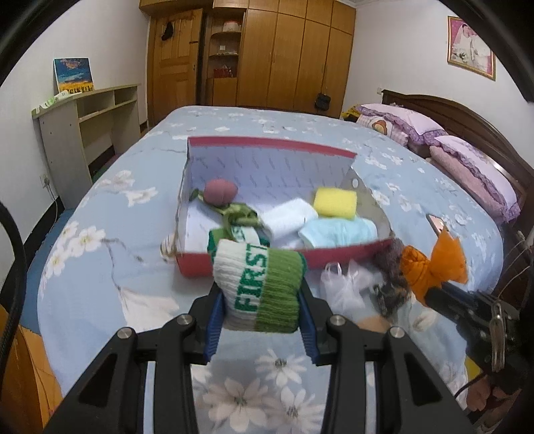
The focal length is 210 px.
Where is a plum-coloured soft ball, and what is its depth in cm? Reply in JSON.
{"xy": [220, 192], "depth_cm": 27.5}
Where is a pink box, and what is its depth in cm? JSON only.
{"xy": [192, 264], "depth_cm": 19.5}
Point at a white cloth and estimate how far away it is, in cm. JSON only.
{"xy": [290, 220], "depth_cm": 26.8}
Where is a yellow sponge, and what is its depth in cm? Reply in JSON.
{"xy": [335, 201], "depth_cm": 29.7}
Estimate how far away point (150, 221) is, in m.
0.26
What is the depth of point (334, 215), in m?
0.29
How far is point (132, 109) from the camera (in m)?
1.51
